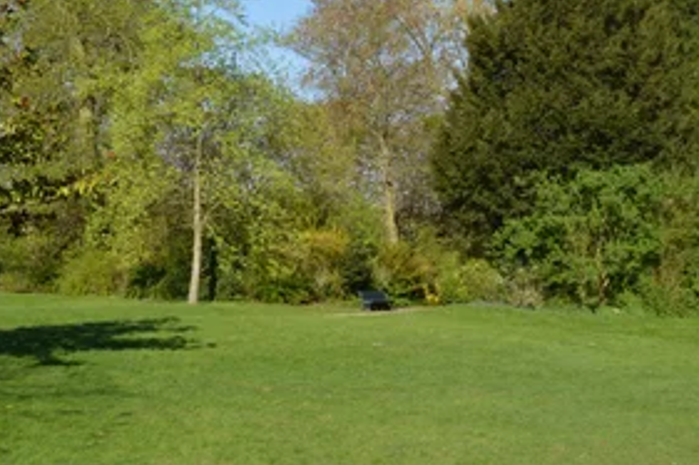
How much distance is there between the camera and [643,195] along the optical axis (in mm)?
30610

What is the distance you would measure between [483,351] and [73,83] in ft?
63.4

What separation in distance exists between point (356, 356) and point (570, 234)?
12.8 meters

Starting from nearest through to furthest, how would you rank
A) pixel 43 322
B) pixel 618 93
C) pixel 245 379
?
1. pixel 245 379
2. pixel 43 322
3. pixel 618 93

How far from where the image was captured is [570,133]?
31.8 m

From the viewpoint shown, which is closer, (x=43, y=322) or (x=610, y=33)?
(x=43, y=322)

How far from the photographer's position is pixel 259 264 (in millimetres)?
34928

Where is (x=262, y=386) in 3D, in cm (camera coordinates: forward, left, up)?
(1704, 136, -244)

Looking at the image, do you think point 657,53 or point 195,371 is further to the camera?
point 657,53

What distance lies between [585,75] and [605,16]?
83.9 inches

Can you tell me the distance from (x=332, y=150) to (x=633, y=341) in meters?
14.8

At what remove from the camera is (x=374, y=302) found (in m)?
31.2

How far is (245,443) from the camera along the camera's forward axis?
12.7 metres

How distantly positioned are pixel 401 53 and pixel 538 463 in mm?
29153

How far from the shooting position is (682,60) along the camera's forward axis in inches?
1295

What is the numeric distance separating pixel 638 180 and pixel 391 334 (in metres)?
10.7

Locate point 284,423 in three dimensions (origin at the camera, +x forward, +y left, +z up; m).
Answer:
(14.02, 0.83, -2.49)

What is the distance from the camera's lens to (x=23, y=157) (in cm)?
1562

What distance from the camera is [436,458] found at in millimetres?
12099

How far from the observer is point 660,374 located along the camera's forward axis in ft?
67.2

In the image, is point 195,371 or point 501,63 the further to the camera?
point 501,63

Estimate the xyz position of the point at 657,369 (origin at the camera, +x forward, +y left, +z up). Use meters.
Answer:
(21.26, -6.27, -2.78)

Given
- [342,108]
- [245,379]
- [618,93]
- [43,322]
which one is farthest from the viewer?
[342,108]
